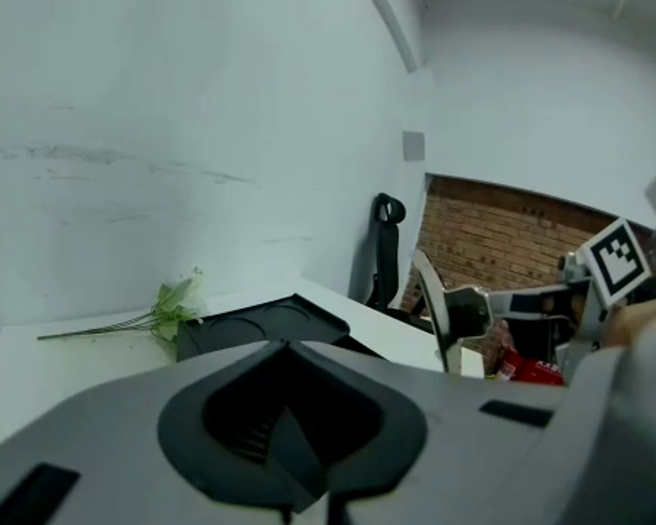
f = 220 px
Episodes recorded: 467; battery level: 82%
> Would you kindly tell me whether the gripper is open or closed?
I can't tell for certain, because the gripper's fingertips aren't clearly visible in this view.
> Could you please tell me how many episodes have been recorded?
467 episodes have been recorded.
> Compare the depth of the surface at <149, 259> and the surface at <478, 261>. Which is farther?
The surface at <478, 261>.
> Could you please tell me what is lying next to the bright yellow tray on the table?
The tray is actually black, and a stem with green leaves is lying next to it.
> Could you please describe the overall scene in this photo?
The view looks over a grey and black gripper device towards a white table against a scuffed white wall, with a green-leaved stem and a black tray on the table. To the right there are a black chair, another device carrying a black-and-white square marker, and some red items. A brown, brick-like surface is visible behind them.
